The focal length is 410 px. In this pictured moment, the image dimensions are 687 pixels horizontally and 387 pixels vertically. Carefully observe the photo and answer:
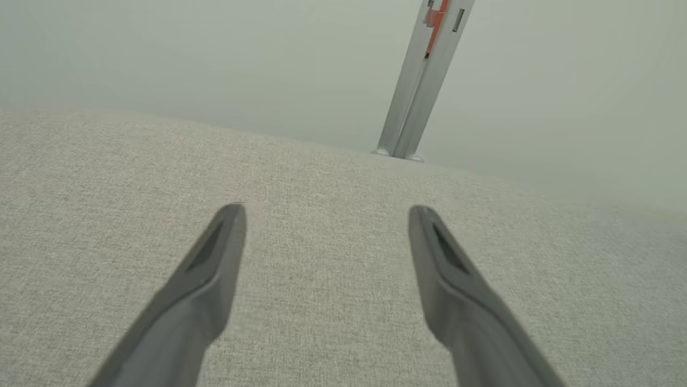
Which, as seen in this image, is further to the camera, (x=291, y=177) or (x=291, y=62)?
(x=291, y=62)

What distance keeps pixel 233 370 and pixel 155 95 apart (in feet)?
2.046

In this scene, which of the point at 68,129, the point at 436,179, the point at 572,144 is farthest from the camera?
the point at 572,144

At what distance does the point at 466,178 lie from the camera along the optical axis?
44.6 centimetres

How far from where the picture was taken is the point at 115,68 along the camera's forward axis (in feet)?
2.176

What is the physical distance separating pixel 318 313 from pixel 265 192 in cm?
12.3

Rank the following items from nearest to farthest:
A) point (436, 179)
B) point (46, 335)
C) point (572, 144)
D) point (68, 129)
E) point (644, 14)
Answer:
point (46, 335) < point (68, 129) < point (436, 179) < point (644, 14) < point (572, 144)

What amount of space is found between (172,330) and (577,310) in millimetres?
301

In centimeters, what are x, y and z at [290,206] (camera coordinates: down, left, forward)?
(1.0, 4.1, 31.6)

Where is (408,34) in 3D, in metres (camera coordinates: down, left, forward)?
(-0.259, -0.106, 0.671)

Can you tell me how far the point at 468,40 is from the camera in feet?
2.238

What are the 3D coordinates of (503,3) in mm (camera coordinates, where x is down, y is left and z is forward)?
(-298, -251, 654)

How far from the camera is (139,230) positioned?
25.7cm

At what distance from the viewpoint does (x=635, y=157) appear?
821mm

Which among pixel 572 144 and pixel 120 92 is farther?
pixel 572 144

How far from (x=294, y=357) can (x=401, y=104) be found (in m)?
0.595

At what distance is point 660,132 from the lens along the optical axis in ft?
2.609

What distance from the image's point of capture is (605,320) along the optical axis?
291 mm

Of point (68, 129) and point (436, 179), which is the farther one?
point (436, 179)

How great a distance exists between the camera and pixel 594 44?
0.697 m

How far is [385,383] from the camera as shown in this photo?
0.211 m

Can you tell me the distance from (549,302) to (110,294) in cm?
28.3

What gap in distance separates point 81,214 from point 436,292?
10.27 inches
